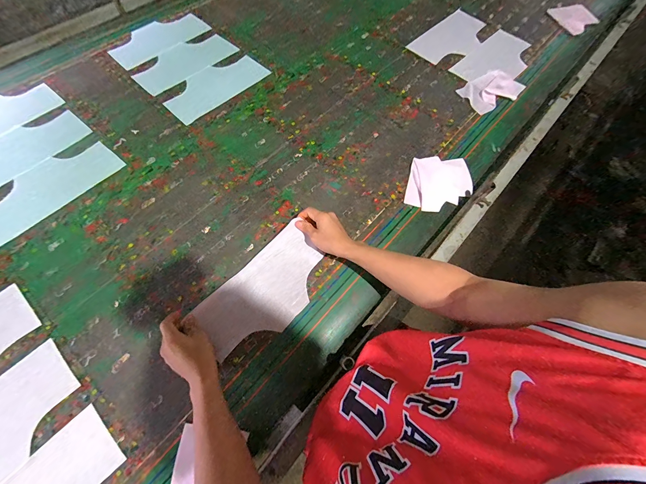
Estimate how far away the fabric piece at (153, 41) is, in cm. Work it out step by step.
Opposite edges: (114, 59), (198, 18)
Real size ≈ 29.8 cm
Size in pixels = sqrt((198 - 114)^2 + (59 - 18)^2) = 93 px
Focal length ≈ 280 px
Depth = focal length * real size / size in pixels = 280 * 29.8 / 93 = 89.7 cm
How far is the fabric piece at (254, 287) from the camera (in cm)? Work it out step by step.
Opposite edges: (214, 350), (322, 253)
Real size ≈ 29.1 cm
Size in pixels = sqrt((322 - 214)^2 + (350 - 253)^2) = 145 px
Depth = focal length * real size / size in pixels = 280 * 29.1 / 145 = 56.2 cm
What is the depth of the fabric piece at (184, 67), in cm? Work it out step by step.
Opposite edges: (139, 85), (224, 39)
Real size ≈ 29.3 cm
Size in pixels = sqrt((224 - 139)^2 + (85 - 39)^2) = 97 px
Depth = focal length * real size / size in pixels = 280 * 29.3 / 97 = 84.6 cm
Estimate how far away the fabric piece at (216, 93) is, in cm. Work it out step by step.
Opposite edges: (170, 112), (255, 60)
Real size ≈ 28.8 cm
Size in pixels = sqrt((255 - 170)^2 + (112 - 60)^2) = 100 px
Depth = focal length * real size / size in pixels = 280 * 28.8 / 100 = 80.6 cm
